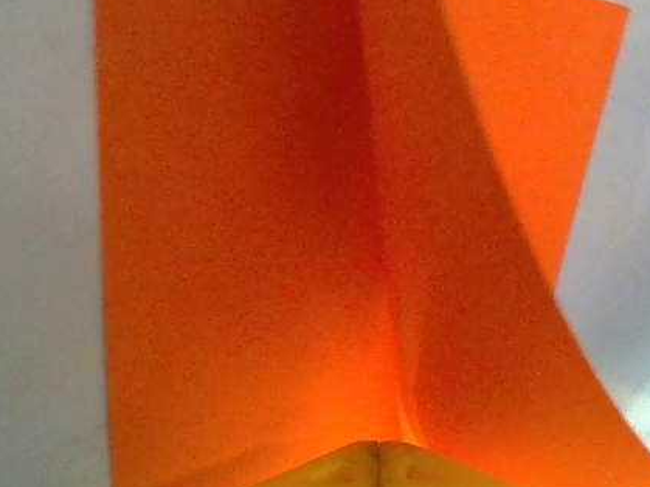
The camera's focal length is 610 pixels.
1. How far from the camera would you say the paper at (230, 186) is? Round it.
Estimated at 8 centimetres.
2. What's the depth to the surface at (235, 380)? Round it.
The camera is 9 centimetres from the surface at (235, 380).
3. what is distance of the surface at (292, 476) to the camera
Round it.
Somewhere near 8 centimetres.
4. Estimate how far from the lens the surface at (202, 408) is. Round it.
That's 9 centimetres.
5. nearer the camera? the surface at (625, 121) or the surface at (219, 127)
That would be the surface at (219, 127).
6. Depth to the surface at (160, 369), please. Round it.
Estimated at 8 centimetres.
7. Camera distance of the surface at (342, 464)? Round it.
About 8 centimetres from the camera.
